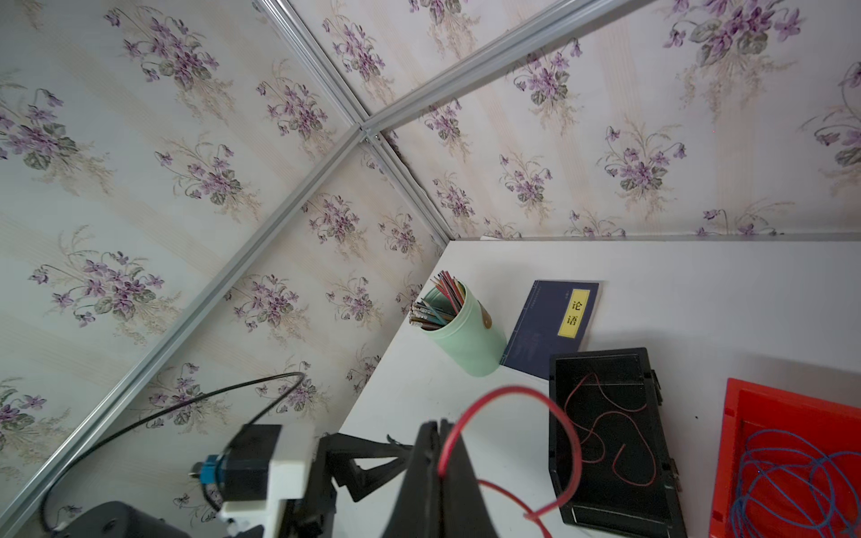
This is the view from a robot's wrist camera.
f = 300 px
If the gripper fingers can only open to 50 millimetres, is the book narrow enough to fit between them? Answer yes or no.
No
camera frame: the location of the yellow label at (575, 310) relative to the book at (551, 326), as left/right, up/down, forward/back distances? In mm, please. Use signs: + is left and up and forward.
[-38, +27, -10]
